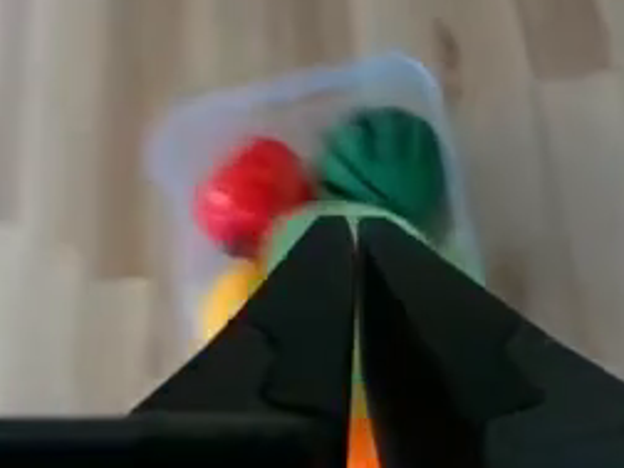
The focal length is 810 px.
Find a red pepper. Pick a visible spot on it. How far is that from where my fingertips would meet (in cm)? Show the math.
Where the fingertips would meet: pixel (367, 259), depth ≈ 11.0 cm
Red pepper: pixel (256, 186), depth ≈ 39.2 cm
Forward = object depth - fingertip depth = 39.2 - 11.0 = 28.2 cm
Right of the fingertips ≈ -2.8 cm
Down from the fingertips ≈ 1.4 cm
Distance = √(forward² + right² + down²) = √(28.2² + (-2.8)² + 1.4²) = 28.4 cm
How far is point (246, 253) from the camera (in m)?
0.400
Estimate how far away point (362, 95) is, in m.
0.447
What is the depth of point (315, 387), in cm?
6.3
